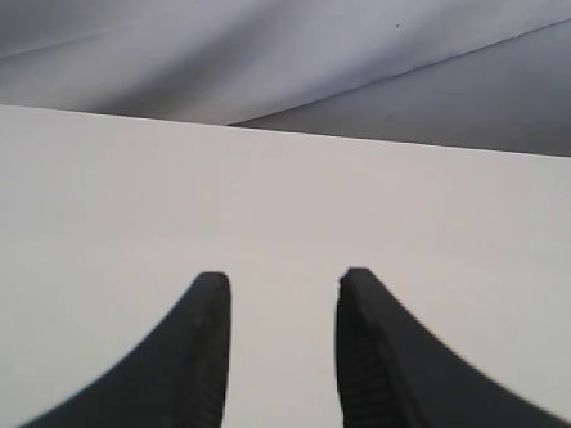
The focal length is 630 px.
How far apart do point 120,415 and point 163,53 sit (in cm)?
92.2

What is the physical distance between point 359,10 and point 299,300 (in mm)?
588

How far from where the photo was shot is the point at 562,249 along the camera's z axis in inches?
21.67

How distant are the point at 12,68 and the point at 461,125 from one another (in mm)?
703

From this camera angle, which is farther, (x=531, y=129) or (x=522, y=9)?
(x=531, y=129)

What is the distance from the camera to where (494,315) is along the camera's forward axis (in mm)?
466

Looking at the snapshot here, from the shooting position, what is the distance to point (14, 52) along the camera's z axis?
0.940m

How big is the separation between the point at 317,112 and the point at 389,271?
540 mm

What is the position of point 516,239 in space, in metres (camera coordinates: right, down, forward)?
(0.201, 0.022, 0.558)

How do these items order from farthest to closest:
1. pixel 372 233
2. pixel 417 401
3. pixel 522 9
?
pixel 522 9, pixel 372 233, pixel 417 401

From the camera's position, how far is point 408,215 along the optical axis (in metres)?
0.577

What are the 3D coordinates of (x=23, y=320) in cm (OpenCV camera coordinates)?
(-16.9, 6.8, 41.5)

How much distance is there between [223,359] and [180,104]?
2.982 ft

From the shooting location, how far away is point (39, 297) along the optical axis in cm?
43.6

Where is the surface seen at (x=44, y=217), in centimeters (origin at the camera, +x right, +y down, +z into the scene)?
(-19.6, 0.3, 51.8)

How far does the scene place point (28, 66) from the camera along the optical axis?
950 mm

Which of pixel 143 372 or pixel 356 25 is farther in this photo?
pixel 356 25

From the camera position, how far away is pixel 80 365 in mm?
388

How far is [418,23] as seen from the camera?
3.033 ft

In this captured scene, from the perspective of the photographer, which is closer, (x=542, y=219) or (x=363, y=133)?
(x=542, y=219)

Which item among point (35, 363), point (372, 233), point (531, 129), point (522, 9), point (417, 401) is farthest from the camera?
point (531, 129)

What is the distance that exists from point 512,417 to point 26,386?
1.163ft

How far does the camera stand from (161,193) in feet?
1.867
